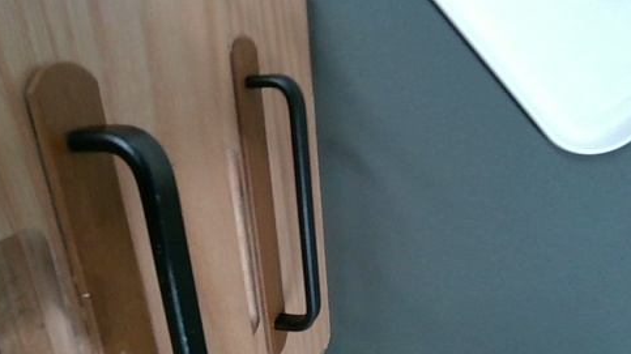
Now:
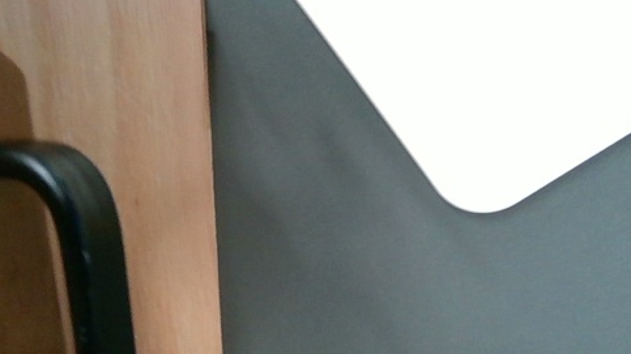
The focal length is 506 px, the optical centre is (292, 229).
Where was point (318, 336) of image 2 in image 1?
[424, 283]
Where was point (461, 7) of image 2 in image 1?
out of view
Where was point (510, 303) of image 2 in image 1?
[616, 238]
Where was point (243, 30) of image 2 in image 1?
out of view
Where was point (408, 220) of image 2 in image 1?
[514, 167]
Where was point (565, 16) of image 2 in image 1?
out of view
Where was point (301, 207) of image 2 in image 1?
[406, 163]
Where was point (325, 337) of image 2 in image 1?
[431, 283]
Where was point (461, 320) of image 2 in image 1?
[567, 257]
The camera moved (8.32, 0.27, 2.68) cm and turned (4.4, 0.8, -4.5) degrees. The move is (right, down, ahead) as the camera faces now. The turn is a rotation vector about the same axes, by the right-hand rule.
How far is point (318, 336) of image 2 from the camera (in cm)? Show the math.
Match in image 1: (424, 283)
Lens distortion: small
Without the rotation = (424, 283) rotated by (-4.4, -0.8, 4.5) degrees = (412, 332)
Parallax in x = 412 - 318 = 94 px
Pixels from centre = 412 - 292 = 120 px
Depth = (focal length · move right - pixels from centre · move ahead) / parallax = (506 · 8.32 - 120 · 2.68) / 94 = (4209.92 - 321.6) / 94 = 3888.32 / 94 = 41.4 cm
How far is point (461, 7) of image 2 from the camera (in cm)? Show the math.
Match in image 1: out of view, so can't triangulate
Depth by eye ≈ 30.9 cm
